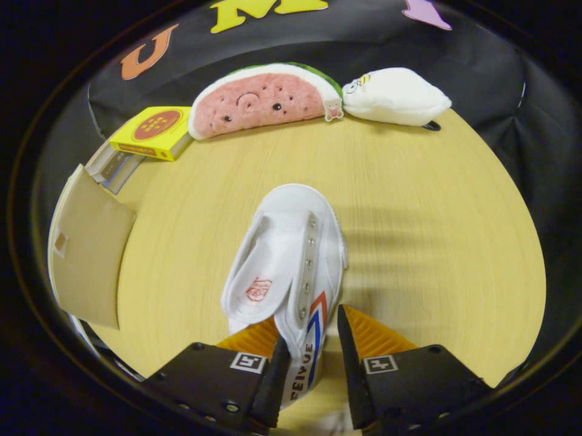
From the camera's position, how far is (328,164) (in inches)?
10.47

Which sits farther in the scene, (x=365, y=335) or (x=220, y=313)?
(x=220, y=313)

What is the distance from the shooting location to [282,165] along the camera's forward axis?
279 mm

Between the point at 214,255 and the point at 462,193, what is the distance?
350 mm

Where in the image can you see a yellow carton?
(154, 130)

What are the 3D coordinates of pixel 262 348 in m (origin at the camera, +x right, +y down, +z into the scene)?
(-0.020, 0.079, 0.081)

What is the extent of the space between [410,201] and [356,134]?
0.567 feet

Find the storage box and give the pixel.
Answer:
(92, 254)

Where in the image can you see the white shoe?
(287,260)

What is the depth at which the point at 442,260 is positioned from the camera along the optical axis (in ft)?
0.525

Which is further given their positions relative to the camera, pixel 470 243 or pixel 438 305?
pixel 470 243

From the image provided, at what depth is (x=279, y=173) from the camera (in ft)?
0.890

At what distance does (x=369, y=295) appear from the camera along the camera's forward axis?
0.158 m

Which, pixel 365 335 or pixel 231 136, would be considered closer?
pixel 365 335

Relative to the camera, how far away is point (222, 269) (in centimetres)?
20.0

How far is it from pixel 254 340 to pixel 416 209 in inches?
9.02

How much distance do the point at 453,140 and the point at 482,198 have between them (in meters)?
0.169

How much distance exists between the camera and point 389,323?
13.6cm

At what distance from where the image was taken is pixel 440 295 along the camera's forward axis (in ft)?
0.453

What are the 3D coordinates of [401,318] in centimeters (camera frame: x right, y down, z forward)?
(9.8, 10.9, 13.6)
